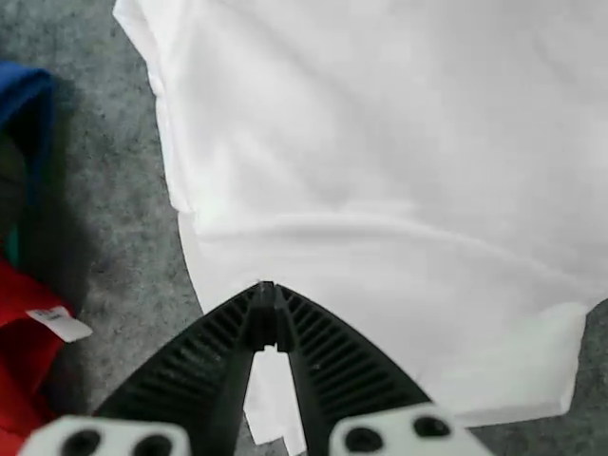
<question>Camera-to-white shirt near 380,142 range? Round it.</question>
<answer>6 inches</answer>
<question>Camera-to-spot at 567,348 range? Round it.</question>
<answer>7 inches</answer>
<question>Camera-to-spot at 199,437 range? Round it.</question>
<answer>3 inches</answer>
<question>Camera-to-spot at 24,268 range? Round it.</question>
<answer>7 inches</answer>
<question>Camera-to-spot at 224,263 range? Round it.</question>
<answer>6 inches</answer>
<question>Camera-to-spot at 568,92 range? Round it.</question>
<answer>6 inches</answer>
<question>From where this photo was taken, how far away is the spot at 390,235? Round it.</question>
<answer>6 inches</answer>
